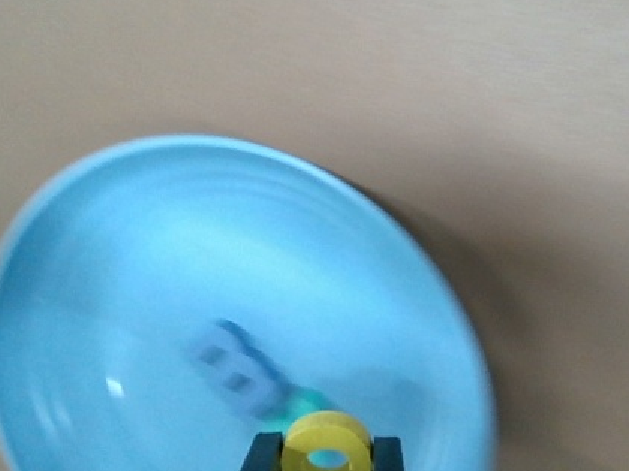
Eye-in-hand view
- So how far is the blue plate seen at x=149, y=257 from the spot at pixel x=321, y=210? Reply in plain English.
- As the crow flies, the blue plate seen at x=149, y=257 to the spot at pixel x=321, y=210 is 7.4 cm.
- Which lies at the greater depth: the spot at pixel x=324, y=444 or the blue plate seen at x=149, y=257? Reply in plain English.
- Between the spot at pixel x=324, y=444 and the blue plate seen at x=149, y=257, the more distant from the lens is the blue plate seen at x=149, y=257.
- Checking: how far is the spot at pixel x=98, y=181 from my camera right now? Reply in plain English.
- The depth of the spot at pixel x=98, y=181 is 21.4 cm.
- is the camera less than 50 cm away from the spot at pixel x=276, y=367
- yes
- What distance separates the spot at pixel x=243, y=382 from the camera? Reply in plain English.
- In camera coordinates, the spot at pixel x=243, y=382 has a depth of 22.3 cm.
- how far the spot at pixel x=243, y=382 from the spot at pixel x=324, y=444
Reply in plain English.
- In the real scene, the spot at pixel x=243, y=382 and the spot at pixel x=324, y=444 are separated by 8.6 cm, point to point.
